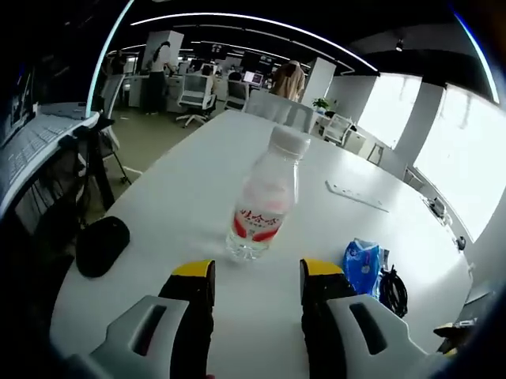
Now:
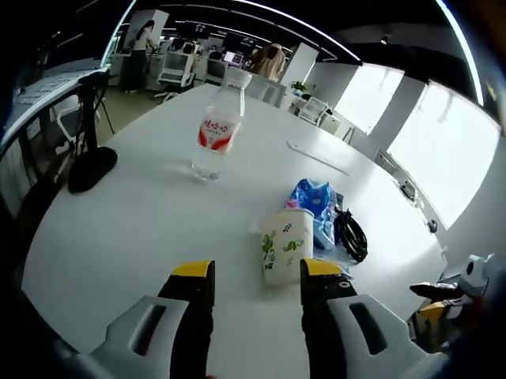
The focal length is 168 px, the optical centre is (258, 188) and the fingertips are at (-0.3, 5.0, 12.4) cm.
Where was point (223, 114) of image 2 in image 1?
[269, 202]
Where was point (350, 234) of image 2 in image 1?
[394, 296]
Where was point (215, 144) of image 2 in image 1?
[258, 236]
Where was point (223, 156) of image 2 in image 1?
[267, 244]
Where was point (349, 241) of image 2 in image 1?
[393, 304]
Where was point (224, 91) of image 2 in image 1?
[267, 157]
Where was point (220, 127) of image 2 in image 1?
[265, 220]
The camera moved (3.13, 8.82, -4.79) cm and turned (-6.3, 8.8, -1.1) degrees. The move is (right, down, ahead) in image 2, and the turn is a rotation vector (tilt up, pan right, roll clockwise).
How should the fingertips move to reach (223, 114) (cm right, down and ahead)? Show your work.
In image 1: (269, 202)
Lens distortion: too large to triangulate
Depth by eye ≈ 19.2 cm
Right of the camera ≈ -4.4 cm
Down from the camera ≈ -9.2 cm
From the fingertips = (right, down, depth) - fingertips = (-4.4, -9.2, 19.2) - (-0.3, 5.0, 12.4) = (-4.1, -14.2, 6.8) cm
Is that point where the fingertips would close? no
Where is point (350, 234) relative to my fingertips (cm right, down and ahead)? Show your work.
In image 1: (394, 296)
Lens distortion: too large to triangulate
Depth by eye ≈ 27.5 cm
Right of the camera ≈ 17.6 cm
Down from the camera ≈ 8.7 cm
From the fingertips = (right, down, depth) - fingertips = (17.6, 8.7, 27.5) - (-0.3, 5.0, 12.4) = (17.9, 3.7, 15.1) cm
Is that point where the fingertips would close? no
